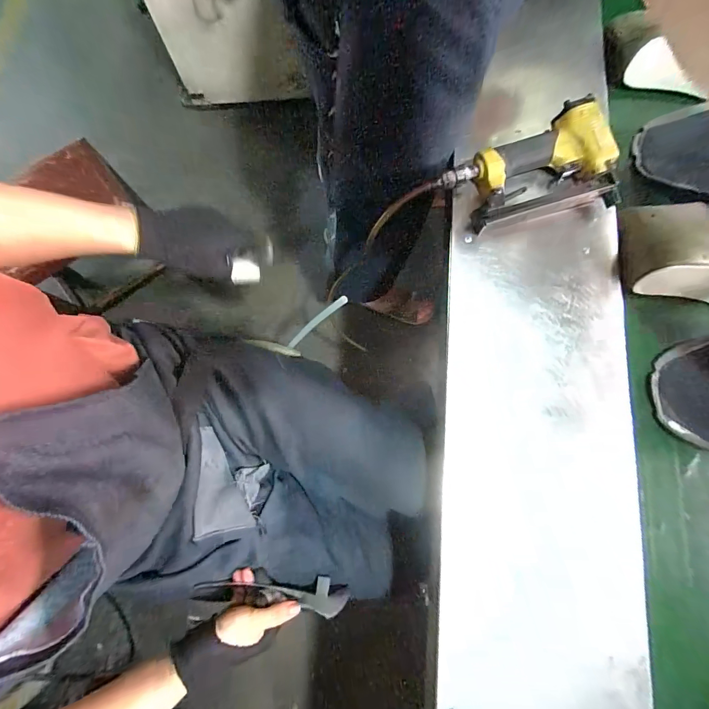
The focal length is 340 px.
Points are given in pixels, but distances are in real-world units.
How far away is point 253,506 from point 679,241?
0.646 metres

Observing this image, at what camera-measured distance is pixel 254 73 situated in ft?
3.655

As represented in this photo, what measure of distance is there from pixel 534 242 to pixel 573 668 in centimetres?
49.5

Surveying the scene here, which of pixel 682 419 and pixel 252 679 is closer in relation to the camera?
pixel 682 419

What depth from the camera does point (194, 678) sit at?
103.4cm

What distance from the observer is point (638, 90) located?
0.535 metres

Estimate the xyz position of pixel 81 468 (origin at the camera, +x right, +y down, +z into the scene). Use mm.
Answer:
(-212, 88, 267)

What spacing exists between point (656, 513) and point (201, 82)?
5.290ft

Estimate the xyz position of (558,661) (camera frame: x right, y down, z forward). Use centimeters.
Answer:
(22.9, 34.5, 38.6)

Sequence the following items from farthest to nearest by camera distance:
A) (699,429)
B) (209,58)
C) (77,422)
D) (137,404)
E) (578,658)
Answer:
(209,58), (699,429), (578,658), (137,404), (77,422)

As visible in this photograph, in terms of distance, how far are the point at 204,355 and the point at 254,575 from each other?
11.79 inches

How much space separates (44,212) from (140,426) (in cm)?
22.9

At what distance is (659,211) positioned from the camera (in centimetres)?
46.1

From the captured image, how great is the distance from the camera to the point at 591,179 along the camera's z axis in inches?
17.35

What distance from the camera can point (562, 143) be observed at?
17.46 inches

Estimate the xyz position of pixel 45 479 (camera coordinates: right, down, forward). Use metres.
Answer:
(-0.216, 0.087, 0.240)

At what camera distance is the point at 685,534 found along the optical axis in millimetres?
411

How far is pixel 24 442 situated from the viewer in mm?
219

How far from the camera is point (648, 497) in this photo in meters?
0.424

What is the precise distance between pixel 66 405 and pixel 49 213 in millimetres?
211

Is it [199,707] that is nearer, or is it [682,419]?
[682,419]

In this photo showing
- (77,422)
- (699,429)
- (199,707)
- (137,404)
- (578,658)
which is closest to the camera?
(77,422)

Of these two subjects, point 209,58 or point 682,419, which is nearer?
point 682,419
